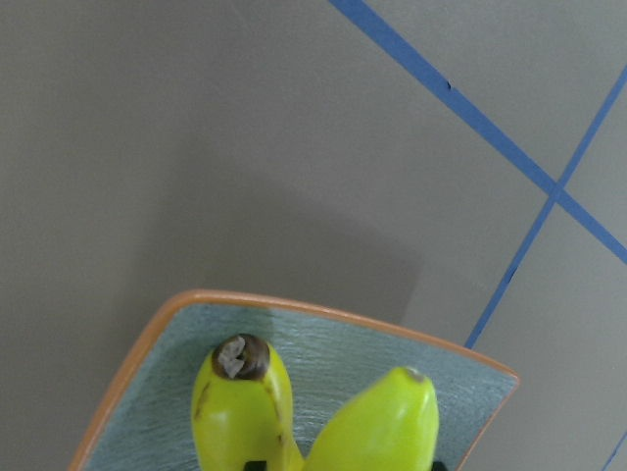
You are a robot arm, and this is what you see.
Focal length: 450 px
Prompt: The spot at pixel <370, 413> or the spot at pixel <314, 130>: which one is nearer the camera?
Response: spot at pixel <370, 413>

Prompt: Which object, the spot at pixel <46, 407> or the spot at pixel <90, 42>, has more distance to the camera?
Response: spot at pixel <46, 407>

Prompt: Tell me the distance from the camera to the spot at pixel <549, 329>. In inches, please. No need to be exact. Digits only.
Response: 15

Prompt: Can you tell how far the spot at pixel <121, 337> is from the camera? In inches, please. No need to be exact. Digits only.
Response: 8

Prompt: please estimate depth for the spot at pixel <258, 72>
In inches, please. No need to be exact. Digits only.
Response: 7

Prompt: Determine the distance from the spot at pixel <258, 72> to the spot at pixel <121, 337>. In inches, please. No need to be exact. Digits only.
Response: 5

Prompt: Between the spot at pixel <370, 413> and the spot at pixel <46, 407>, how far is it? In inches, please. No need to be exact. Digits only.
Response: 6

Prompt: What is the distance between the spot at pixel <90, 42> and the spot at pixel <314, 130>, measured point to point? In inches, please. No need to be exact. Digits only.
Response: 4

